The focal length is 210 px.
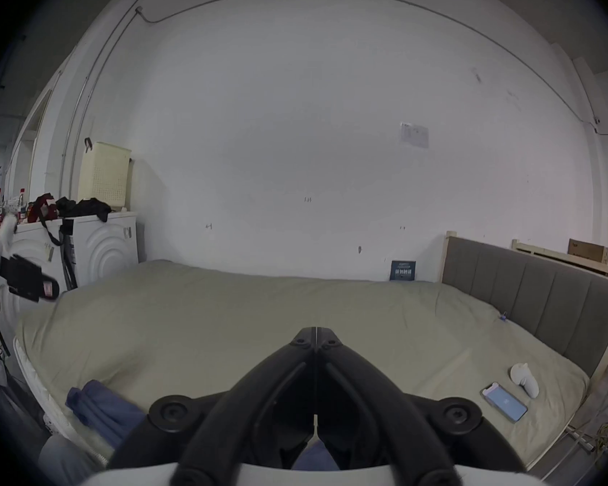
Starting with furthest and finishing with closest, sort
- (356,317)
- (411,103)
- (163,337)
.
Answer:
(411,103) → (356,317) → (163,337)

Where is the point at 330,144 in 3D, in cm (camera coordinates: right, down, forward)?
(15.6, -59.9, 114.5)

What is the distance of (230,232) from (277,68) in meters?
1.181

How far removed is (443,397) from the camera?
30.7 centimetres

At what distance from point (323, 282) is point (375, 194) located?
0.612 metres

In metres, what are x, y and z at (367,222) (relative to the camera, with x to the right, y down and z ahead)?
(0.382, -0.124, 1.196)

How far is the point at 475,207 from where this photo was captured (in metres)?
1.132

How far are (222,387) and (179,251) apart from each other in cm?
118.7

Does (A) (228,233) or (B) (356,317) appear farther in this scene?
(A) (228,233)

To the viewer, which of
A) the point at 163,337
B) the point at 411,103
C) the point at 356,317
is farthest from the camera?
the point at 411,103

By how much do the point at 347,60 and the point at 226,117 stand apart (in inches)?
36.59

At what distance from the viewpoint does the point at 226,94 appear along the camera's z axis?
1125mm

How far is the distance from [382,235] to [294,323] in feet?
2.654

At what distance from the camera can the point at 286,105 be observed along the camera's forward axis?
1123 millimetres

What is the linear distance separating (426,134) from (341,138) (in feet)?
1.979

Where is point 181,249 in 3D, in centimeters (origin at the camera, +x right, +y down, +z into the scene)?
(-85.9, 4.8, 128.5)

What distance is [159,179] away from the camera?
123.0cm

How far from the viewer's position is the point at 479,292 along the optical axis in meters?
0.738

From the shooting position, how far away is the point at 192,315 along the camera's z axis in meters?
0.643

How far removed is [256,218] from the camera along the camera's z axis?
4.029 feet

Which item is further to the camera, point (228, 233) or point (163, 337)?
point (228, 233)

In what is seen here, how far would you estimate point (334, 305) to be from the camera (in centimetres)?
81.6
